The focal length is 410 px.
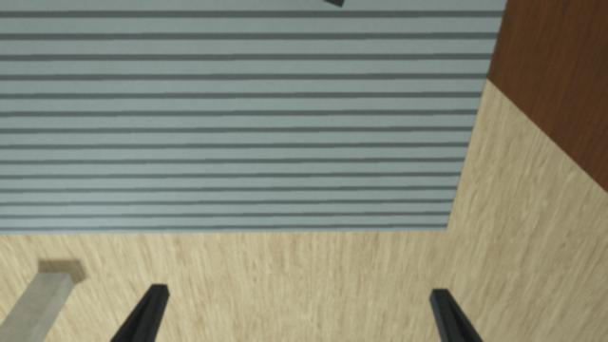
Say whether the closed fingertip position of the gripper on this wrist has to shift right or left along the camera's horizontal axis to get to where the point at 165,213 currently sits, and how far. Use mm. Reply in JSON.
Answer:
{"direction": "left", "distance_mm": 189}

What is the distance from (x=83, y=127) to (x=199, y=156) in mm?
139

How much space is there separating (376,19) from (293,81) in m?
0.110

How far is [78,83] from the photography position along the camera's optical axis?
1.483 ft

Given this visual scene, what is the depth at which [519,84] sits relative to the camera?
94.8cm

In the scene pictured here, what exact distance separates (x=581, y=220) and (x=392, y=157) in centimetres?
164.2

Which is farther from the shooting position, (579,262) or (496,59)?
(579,262)

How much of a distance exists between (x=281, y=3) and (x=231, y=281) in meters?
1.687

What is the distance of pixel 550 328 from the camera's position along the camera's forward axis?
2156 mm

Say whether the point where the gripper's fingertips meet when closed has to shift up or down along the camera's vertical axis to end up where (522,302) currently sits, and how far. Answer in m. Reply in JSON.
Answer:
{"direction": "down", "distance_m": 0.622}

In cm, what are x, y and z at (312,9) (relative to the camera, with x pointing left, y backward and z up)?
(-0.8, -41.2, 16.5)

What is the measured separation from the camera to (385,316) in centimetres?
208.0

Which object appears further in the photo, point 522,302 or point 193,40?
point 522,302

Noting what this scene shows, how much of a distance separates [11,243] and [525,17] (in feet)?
6.778

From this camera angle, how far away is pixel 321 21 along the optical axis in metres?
0.419

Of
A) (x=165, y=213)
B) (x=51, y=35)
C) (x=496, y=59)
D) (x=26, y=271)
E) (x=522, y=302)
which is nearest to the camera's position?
(x=51, y=35)

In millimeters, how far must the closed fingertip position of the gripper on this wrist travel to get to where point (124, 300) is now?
2130

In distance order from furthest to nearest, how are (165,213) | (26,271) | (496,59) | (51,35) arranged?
(26,271) → (496,59) → (165,213) → (51,35)

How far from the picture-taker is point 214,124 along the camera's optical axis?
48.4 centimetres

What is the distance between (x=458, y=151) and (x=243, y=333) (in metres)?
1.927

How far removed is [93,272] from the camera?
6.113 ft

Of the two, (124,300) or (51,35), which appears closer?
(51,35)

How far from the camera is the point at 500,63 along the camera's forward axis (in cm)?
103.6

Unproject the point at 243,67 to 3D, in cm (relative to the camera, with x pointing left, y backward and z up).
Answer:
(6.6, -44.5, 11.3)

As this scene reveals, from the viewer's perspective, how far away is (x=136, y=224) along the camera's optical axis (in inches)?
22.42

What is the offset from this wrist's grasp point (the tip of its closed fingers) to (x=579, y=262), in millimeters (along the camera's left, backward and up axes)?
(-1279, -1748, -386)

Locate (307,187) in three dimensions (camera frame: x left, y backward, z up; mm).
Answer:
(-4, -538, -22)
